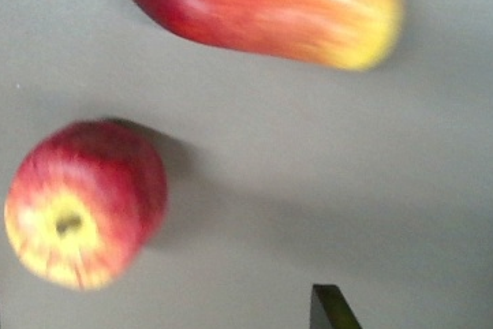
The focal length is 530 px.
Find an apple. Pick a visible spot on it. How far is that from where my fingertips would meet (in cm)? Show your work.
Where the fingertips would meet: pixel (154, 312), depth ≈ 16.4 cm
Apple: pixel (88, 198), depth ≈ 21.6 cm
Ahead = object depth − fingertip depth = 21.6 − 16.4 = 5.2 cm
Right of the fingertips ≈ -3.0 cm
Down from the fingertips ≈ -2.7 cm
Total distance = √(ahead² + right² + down²) = √(5.2² + (-3.0)² + (-2.7)²) = 6.6 cm
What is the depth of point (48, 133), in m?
0.282
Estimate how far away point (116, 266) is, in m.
0.224
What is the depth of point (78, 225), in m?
0.219
